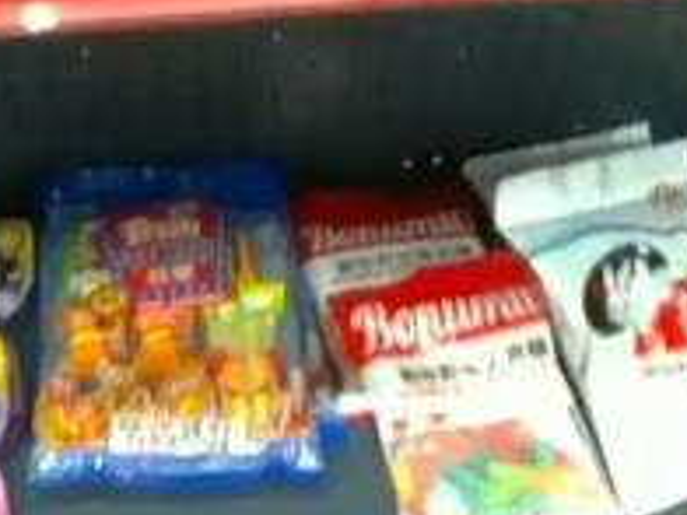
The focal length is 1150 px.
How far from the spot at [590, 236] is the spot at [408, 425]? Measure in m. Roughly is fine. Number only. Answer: 0.17
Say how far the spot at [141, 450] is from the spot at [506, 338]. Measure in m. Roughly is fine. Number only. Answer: 0.22
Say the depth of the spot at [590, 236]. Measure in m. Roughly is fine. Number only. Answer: 0.73
